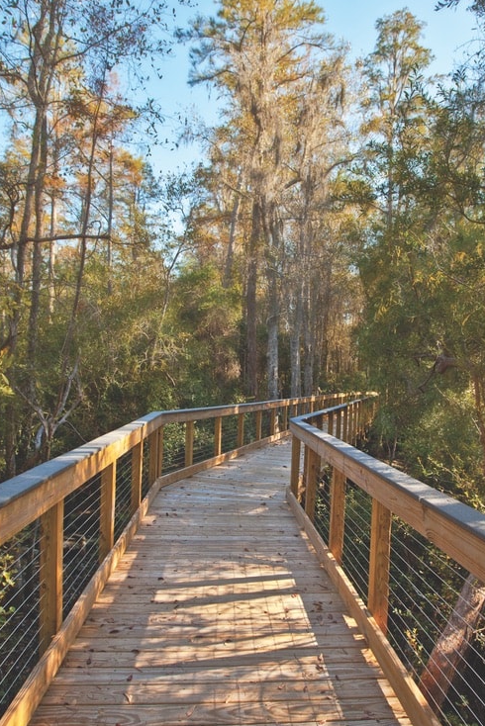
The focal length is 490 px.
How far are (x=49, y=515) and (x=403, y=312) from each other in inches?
285

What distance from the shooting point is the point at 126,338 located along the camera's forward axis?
12.1 metres

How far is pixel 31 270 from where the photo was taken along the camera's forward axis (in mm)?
8820

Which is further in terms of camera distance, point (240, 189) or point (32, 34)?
point (240, 189)

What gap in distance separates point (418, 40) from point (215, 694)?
1975cm

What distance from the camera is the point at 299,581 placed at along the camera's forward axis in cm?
329

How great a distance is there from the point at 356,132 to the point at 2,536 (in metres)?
17.4

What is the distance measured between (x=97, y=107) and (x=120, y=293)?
16.5 feet

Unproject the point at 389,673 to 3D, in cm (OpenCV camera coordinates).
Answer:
(66, 139, 210)

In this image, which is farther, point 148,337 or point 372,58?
point 372,58

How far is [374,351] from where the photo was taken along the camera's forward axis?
8973 mm

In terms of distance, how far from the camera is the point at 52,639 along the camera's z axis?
2.17 metres

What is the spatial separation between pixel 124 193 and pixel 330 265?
27.5 ft

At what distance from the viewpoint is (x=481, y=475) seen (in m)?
7.29

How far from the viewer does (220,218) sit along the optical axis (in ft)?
49.3

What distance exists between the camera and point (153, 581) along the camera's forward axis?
322 centimetres

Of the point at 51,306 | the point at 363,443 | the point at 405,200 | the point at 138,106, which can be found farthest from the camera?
the point at 363,443

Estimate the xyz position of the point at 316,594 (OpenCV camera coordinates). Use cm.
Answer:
(47, 149, 306)

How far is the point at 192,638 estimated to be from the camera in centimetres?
251

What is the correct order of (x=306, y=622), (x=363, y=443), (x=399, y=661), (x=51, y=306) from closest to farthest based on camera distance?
(x=399, y=661) → (x=306, y=622) → (x=51, y=306) → (x=363, y=443)

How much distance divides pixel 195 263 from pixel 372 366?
34.6ft

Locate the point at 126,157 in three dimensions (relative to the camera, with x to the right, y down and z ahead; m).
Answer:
(-3.65, -6.44, 16.02)

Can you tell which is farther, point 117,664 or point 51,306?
point 51,306
